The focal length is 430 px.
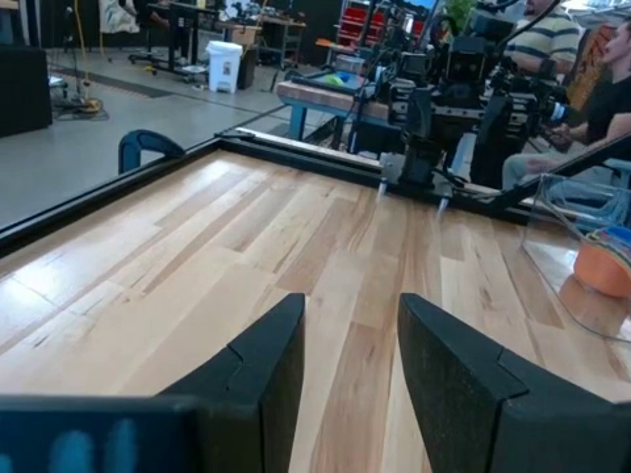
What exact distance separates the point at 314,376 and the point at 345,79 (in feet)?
6.134

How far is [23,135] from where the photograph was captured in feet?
10.323

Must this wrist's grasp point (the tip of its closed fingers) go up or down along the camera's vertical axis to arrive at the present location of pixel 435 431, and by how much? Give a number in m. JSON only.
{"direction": "down", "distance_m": 0.018}

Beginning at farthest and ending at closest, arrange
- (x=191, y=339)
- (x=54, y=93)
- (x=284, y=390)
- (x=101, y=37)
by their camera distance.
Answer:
(x=101, y=37) > (x=54, y=93) > (x=191, y=339) > (x=284, y=390)

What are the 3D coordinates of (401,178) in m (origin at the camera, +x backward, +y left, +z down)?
(-0.750, -0.151, -0.103)

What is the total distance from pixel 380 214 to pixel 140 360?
428mm

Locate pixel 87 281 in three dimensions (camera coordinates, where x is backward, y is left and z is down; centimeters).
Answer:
(-38.5, 20.7, 4.1)

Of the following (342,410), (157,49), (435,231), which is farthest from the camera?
(157,49)

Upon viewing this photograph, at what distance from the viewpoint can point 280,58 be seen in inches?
188.22

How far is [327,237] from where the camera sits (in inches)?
21.67

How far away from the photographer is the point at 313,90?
1760 mm

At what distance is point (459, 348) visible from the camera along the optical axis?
0.246 feet

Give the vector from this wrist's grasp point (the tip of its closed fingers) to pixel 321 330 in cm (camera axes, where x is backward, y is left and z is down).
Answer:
(-27.3, 0.6, 6.4)

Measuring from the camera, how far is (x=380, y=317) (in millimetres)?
414

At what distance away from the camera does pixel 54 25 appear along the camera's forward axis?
13.720ft

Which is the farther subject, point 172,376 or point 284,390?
point 172,376

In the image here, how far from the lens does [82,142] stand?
3.235 m

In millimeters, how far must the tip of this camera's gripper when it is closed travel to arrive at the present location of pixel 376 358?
267

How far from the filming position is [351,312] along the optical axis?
1.361 feet

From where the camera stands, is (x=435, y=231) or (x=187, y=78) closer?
(x=435, y=231)

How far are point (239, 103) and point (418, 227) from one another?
14.619 ft

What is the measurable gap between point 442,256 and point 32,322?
0.453m

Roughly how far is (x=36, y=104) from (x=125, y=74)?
7.153 ft

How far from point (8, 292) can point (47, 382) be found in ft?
0.385

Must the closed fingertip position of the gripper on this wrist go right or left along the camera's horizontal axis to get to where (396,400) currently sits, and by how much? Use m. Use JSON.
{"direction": "right", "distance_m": 0.051}

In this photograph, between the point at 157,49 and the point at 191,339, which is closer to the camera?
the point at 191,339

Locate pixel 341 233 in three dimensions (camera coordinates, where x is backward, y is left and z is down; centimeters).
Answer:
(-56.9, -3.4, -0.4)
